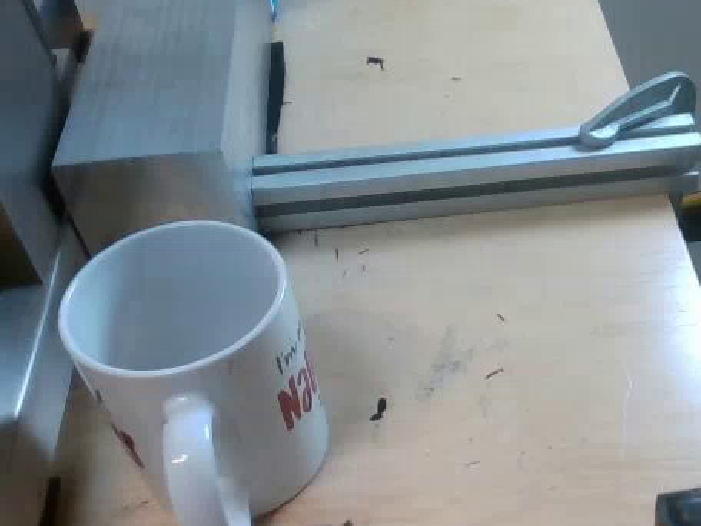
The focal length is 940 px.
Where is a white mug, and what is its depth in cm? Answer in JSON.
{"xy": [182, 328], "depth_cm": 40.1}
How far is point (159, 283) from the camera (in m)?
0.380
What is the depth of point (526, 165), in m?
0.498
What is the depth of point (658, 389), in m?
0.429
